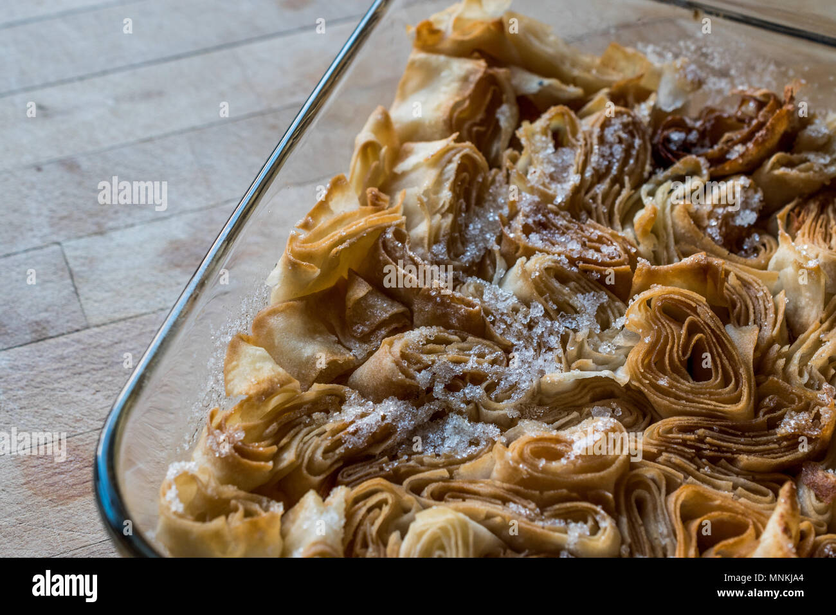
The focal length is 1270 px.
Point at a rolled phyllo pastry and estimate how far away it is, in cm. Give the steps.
Position in the image: (523, 516)
Opposite edges: (406, 481), (619, 545)
Span in the image = sqrt((619 - 406)**2 + (545 - 481)**2) = 222 px
Real span ~ 6.0 cm
Distance = focal length * real span / span in the image = 1270 * 6.0 / 222 = 34.3 cm
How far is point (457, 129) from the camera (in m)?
0.451
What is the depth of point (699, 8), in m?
0.489
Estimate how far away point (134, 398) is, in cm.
34.7
